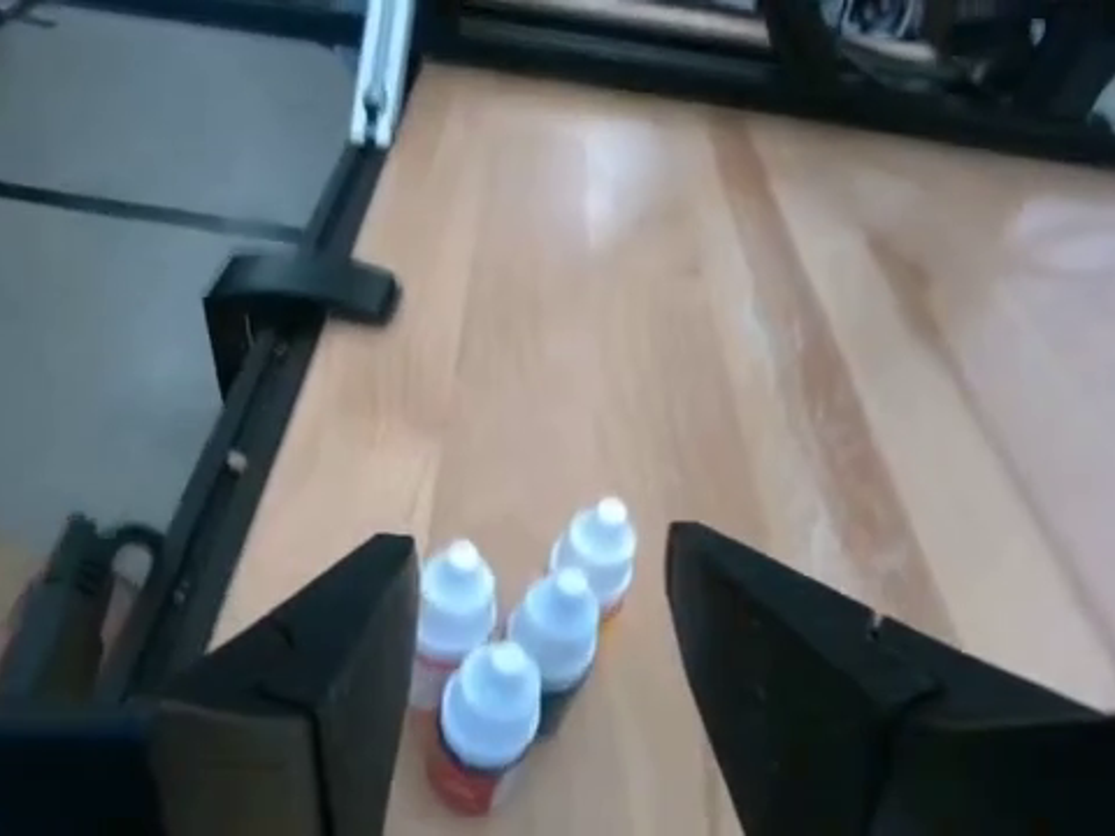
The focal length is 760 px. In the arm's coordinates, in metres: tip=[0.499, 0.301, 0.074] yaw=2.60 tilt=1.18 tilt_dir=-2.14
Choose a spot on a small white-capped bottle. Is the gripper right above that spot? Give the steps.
Small white-capped bottle: pixel (493, 695)
Where the gripper would land: (521, 659)
Error right in the picture ≈ -0.004 m
Error up in the picture ≈ -0.005 m
Picture right, in the arm's axes = (cos(yaw), sin(yaw)) = (cos(2.60), sin(2.60)) = (-0.857, 0.516)
Picture up, in the arm's axes = (-sin(yaw), cos(yaw)) = (-0.516, -0.857)
Move = error right × picture right + error up × picture up = -0.004 × (-0.857, 0.516) + (-0.005) × (-0.516, -0.857) = (0.006, 0.002) m
Target = tip + move = (0.499, 0.301) + (0.006, 0.002) = (0.505, 0.303) m
Distance to move = √(0.006² + 0.002²) = 0.006 m
Lined up (within 0.02 m)? 0.006 < 0.02, so yes
